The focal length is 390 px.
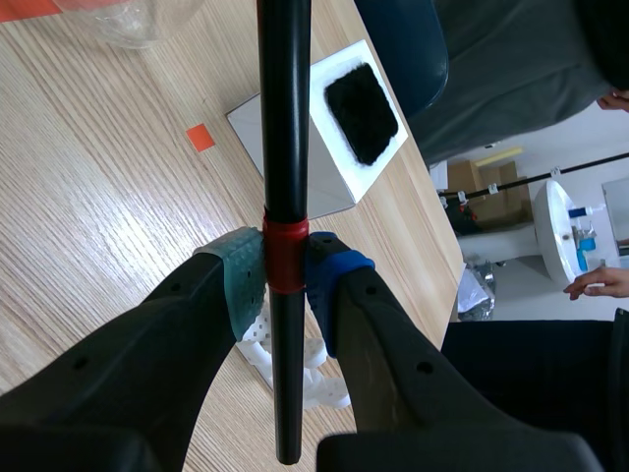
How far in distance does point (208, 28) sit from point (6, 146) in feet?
0.646

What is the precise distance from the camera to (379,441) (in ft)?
0.143

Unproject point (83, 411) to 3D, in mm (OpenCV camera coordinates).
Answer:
(-33, 25, 53)

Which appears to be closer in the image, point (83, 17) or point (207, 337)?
point (207, 337)

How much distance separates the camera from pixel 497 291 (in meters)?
2.456

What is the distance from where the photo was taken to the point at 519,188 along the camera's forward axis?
7.719 ft

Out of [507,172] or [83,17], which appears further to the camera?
[507,172]

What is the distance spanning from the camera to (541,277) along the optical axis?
229.6cm

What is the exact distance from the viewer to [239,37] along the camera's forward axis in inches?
14.15

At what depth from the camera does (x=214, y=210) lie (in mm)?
305

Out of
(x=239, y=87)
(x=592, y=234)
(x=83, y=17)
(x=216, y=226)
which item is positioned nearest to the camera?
(x=83, y=17)

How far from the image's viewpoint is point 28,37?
22.2 cm

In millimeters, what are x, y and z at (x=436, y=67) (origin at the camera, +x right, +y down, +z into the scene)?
(187, -269, 616)

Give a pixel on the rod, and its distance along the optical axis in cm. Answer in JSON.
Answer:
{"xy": [286, 129], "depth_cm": 9.7}

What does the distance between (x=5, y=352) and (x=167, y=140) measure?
0.165 metres

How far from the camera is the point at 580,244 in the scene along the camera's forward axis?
2.291 metres

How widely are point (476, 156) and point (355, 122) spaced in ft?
7.482

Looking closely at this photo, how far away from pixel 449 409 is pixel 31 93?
26.8 cm
